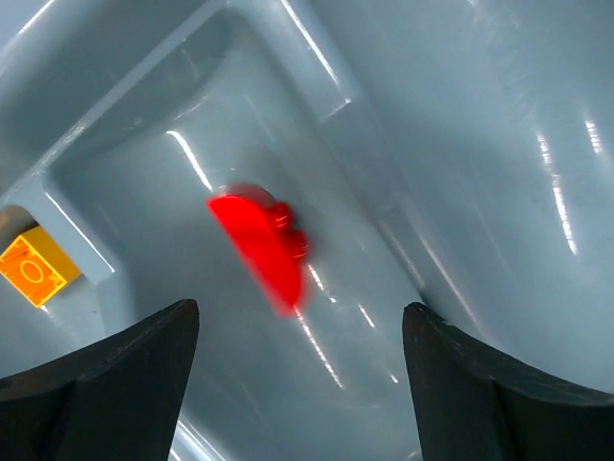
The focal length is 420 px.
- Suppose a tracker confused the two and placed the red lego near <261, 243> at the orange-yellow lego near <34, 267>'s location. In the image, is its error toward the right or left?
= left
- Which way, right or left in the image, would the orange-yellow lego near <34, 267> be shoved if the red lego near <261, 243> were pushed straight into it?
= left
